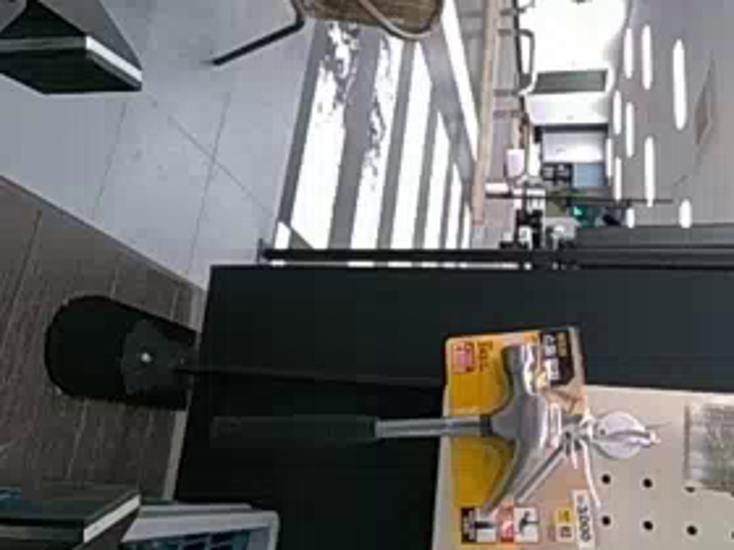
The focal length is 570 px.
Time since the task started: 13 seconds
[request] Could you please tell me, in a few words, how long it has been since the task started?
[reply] 13 seconds
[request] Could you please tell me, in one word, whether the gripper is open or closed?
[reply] Open
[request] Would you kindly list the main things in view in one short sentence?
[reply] There is a hammer on a yellow backing card, a pegboard, a tiled floor, and some ceiling lights.
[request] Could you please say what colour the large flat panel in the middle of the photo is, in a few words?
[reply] It is black.
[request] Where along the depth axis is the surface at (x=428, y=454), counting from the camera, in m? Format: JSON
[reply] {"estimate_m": 0.492}
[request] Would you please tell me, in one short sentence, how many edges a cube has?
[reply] A cube has twelve edges.
